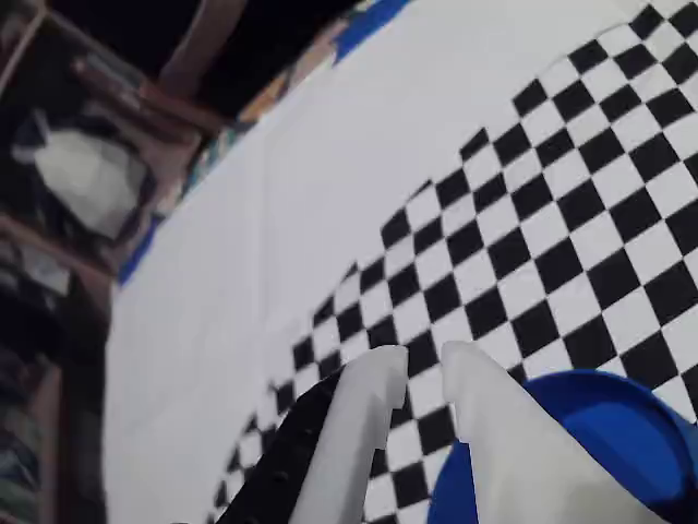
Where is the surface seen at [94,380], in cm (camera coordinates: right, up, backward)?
(-59.0, -24.3, -102.7)

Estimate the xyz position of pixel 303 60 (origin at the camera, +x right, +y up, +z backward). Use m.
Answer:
(-0.081, 0.182, -0.522)

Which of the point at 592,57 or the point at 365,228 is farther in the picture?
the point at 365,228

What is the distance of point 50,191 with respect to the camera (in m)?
1.13

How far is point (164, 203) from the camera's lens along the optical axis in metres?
0.64

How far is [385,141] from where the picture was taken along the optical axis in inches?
14.88

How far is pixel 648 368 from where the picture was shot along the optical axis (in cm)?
19.9

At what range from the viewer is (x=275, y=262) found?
41.5 cm

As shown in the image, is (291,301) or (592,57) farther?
(291,301)

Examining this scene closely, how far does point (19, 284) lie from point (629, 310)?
1.20 m

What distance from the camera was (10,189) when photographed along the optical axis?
1087 mm

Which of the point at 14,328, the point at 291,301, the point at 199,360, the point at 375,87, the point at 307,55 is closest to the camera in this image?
the point at 291,301

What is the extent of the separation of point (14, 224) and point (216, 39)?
0.71m

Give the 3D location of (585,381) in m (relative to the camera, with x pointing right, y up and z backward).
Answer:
(0.063, -0.040, -0.184)

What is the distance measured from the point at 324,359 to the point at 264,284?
0.10 m

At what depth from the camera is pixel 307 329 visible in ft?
1.18

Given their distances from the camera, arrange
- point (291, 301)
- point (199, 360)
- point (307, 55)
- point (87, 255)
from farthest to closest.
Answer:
point (87, 255)
point (307, 55)
point (199, 360)
point (291, 301)

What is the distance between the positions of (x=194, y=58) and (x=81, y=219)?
28.76 inches

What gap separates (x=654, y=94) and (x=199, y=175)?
0.47 metres

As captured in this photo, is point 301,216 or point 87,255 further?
point 87,255

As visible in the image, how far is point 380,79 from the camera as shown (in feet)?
1.36

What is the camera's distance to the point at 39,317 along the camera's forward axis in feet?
3.44

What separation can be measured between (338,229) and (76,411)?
2.807ft
